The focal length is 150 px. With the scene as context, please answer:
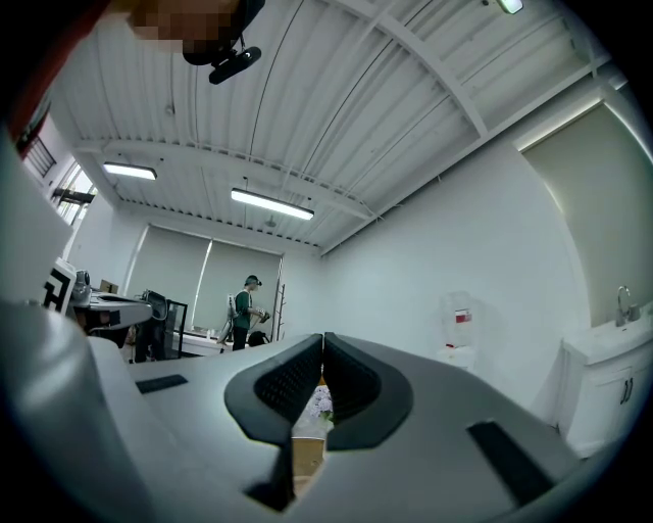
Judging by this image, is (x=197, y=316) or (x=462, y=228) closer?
(x=462, y=228)

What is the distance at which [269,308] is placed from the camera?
11.312ft

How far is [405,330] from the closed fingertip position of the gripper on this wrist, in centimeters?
202.0

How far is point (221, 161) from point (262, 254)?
8.068 ft

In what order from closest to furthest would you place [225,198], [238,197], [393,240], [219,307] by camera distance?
[238,197]
[393,240]
[225,198]
[219,307]

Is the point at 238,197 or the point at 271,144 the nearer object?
the point at 271,144

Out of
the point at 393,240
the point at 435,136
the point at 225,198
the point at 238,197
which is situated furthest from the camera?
the point at 225,198

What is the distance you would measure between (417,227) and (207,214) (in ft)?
13.238

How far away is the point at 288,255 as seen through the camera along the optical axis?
3820mm

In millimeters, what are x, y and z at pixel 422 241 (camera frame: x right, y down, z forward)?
(1241, -210, 1713)

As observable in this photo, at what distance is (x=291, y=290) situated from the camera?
3.620 meters

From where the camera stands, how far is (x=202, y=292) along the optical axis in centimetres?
289.0

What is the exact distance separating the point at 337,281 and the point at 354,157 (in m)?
2.388

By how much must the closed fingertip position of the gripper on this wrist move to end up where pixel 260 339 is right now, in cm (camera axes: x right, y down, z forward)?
(-133.8, 169.1, 283.5)

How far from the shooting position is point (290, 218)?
302.2 centimetres

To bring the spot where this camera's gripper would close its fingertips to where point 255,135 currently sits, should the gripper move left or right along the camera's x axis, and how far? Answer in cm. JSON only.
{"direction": "left", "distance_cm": 78.2}

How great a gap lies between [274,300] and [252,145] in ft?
10.364

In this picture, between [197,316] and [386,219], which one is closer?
[386,219]

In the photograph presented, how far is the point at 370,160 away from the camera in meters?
1.718

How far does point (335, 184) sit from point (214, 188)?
2.063 metres

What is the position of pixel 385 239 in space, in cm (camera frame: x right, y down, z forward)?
(98.2, -30.1, 233.1)

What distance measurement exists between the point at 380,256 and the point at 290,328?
100.02 inches

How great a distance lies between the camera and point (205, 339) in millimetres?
2533

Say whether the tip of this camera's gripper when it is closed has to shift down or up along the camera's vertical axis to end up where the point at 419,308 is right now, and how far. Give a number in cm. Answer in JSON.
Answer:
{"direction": "down", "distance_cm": 53.2}

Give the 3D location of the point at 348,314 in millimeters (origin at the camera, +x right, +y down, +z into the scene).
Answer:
(463, 1031, 2725)

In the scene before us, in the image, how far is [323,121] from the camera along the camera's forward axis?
129.5 cm

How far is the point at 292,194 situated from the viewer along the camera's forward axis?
2.376m
